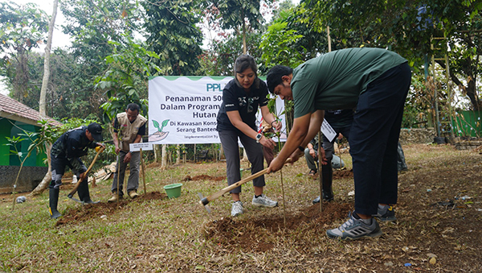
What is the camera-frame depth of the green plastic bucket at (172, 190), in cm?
453.1
